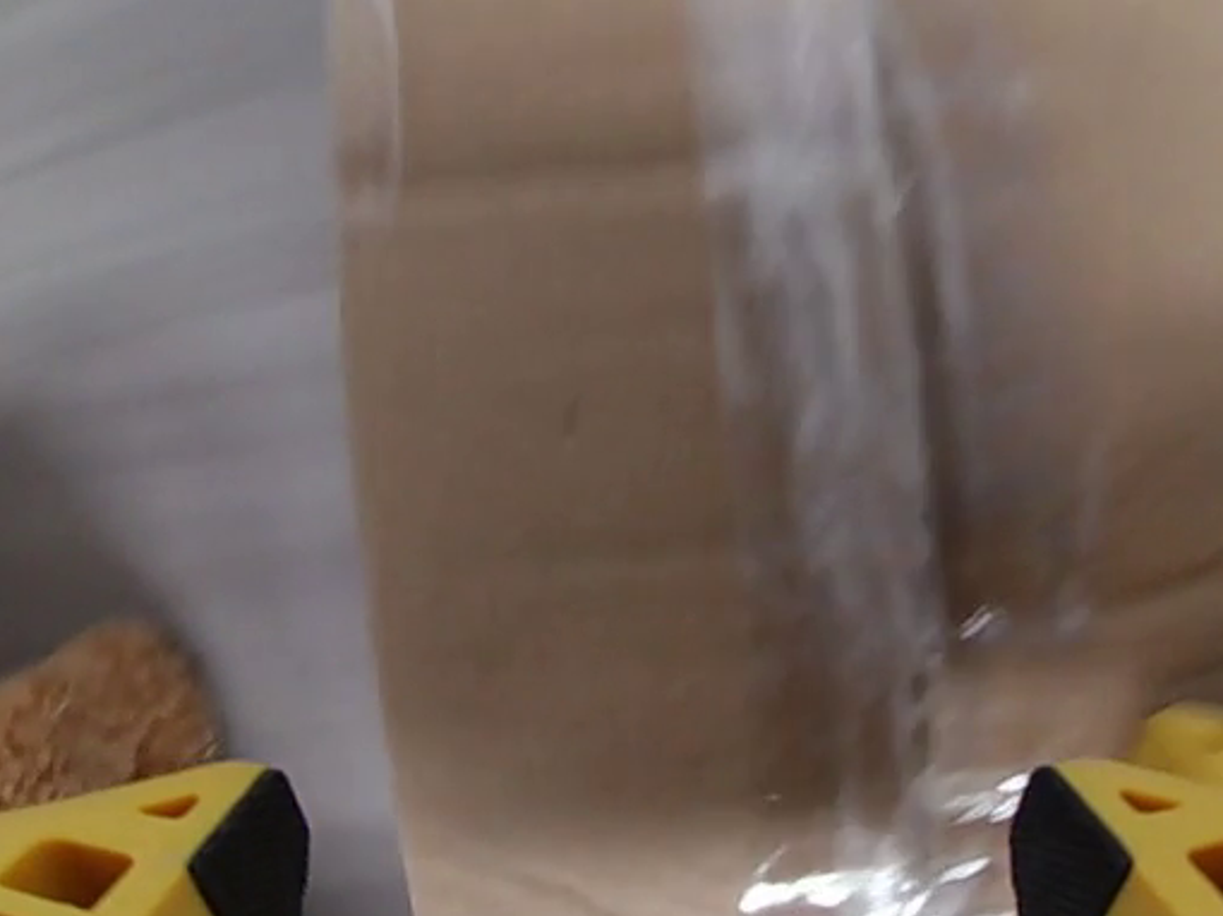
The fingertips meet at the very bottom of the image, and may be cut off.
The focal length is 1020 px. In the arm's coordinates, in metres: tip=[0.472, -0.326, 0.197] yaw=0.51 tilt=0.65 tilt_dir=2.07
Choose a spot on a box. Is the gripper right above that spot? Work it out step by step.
Box: pixel (833, 332)
Where the gripper would land: (663, 774)
Offset right in the image: about 0.020 m
Offset up in the image: about 0.054 m
Image right, in the arm's axes = (cos(yaw), sin(yaw)) = (cos(0.51), sin(0.51)) = (0.873, 0.488)
Image up, in the arm's axes = (-sin(yaw), cos(yaw)) = (-0.488, 0.873)
Move = offset right * image right + offset up * image up = 0.020 * (0.873, 0.488) + 0.054 * (-0.488, 0.873) = (-0.009, 0.057) m
New position = tip + move = (0.472, -0.326) + (-0.009, 0.057) = (0.463, -0.269) m
Distance to move = sqrt((-0.009)^2 + 0.057^2) = 0.058 m
Lined up (within 0.02 m)? 0.058 >= 0.02, so no
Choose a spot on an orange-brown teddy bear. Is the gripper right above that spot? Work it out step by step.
Orange-brown teddy bear: pixel (113, 710)
Where the gripper would land: (663, 774)
Offset right in the image: about -0.137 m
Offset up in the image: about -0.023 m (measured parallel to the ground, though from here the point appears above the landing spot)
Image right, in the arm's axes = (cos(yaw), sin(yaw)) = (cos(0.51), sin(0.51)) = (0.873, 0.488)
Image up, in the arm's axes = (-sin(yaw), cos(yaw)) = (-0.488, 0.873)
Move = offset right * image right + offset up * image up = -0.137 * (0.873, 0.488) + (-0.023) * (-0.488, 0.873) = (-0.108, -0.087) m
New position = tip + move = (0.472, -0.326) + (-0.108, -0.087) = (0.364, -0.413) m
Distance to move = sqrt((-0.108)^2 + (-0.087)^2) = 0.139 m
Lined up (within 0.02 m)? 0.139 >= 0.02, so no
